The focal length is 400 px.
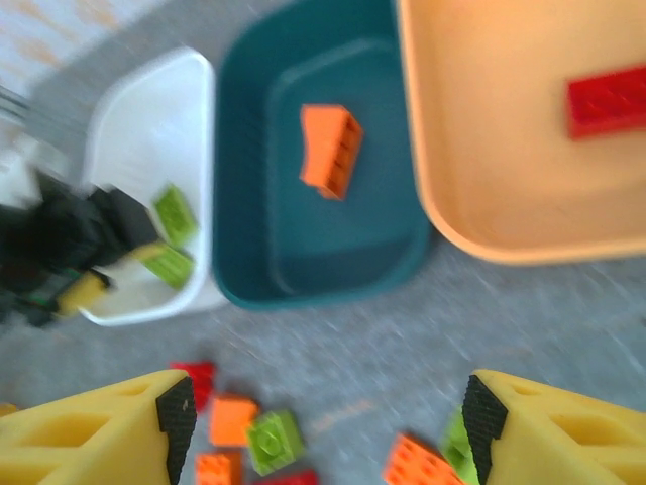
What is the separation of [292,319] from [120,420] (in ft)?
0.850

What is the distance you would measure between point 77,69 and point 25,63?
0.102m

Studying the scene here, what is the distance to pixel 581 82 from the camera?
234 millimetres

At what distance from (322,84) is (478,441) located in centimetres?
33.2

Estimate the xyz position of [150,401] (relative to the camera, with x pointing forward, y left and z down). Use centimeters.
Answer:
(7.3, 3.3, 3.0)

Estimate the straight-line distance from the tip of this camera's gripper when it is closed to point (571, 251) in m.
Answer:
0.145

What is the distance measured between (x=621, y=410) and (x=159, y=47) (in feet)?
1.907

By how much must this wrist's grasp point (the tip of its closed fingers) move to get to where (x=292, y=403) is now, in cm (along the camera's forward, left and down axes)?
(21.2, 2.8, 9.2)

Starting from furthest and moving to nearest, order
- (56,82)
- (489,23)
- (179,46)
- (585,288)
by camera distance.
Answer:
(56,82) → (179,46) → (489,23) → (585,288)

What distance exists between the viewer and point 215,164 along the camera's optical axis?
312mm

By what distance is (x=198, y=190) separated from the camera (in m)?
0.405

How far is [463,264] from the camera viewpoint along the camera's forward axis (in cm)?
26.9

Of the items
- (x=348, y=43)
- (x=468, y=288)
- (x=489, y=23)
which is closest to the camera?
(x=468, y=288)

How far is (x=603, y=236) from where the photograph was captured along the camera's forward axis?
0.230m

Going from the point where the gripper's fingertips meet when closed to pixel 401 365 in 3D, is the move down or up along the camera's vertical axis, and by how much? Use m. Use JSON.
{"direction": "down", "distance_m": 0.052}

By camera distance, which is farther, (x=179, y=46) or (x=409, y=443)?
(x=179, y=46)

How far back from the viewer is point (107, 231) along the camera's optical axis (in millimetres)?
274

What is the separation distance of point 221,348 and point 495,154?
0.272 m

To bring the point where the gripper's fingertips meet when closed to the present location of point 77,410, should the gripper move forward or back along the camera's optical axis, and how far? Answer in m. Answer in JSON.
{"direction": "back", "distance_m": 0.024}

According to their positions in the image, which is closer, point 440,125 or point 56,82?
point 440,125

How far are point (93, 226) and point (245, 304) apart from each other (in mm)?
115

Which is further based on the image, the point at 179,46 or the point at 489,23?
the point at 179,46

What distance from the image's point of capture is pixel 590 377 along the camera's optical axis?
222 millimetres

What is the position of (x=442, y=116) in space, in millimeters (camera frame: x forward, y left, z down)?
(288, -84, -90)

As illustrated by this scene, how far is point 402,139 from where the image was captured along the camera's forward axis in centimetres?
30.9

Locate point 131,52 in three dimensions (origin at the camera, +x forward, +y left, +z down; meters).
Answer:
(0.535, 0.268, -0.256)

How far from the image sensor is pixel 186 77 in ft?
1.283
